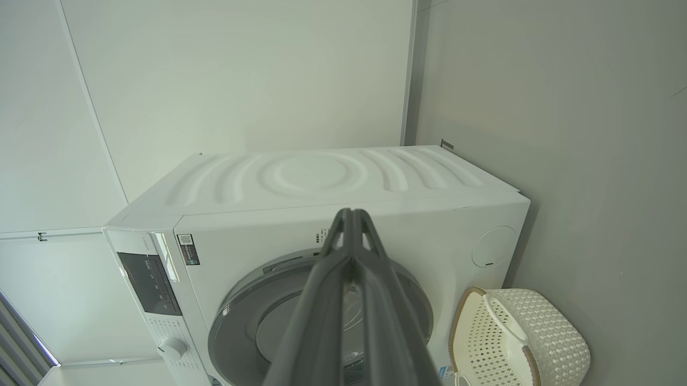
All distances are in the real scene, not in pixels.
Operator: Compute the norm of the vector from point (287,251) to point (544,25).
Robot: 0.634 m
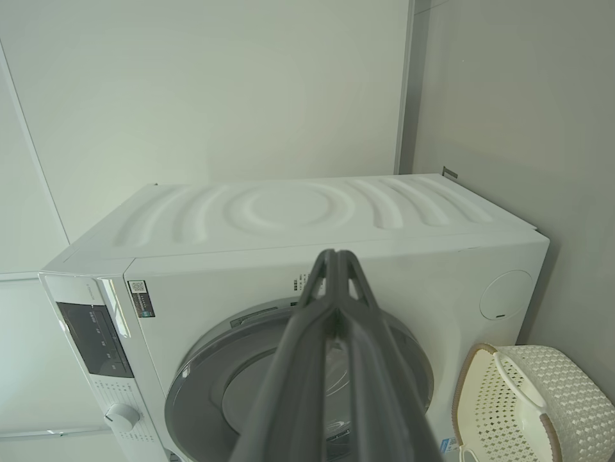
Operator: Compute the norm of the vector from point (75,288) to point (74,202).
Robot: 0.671 m
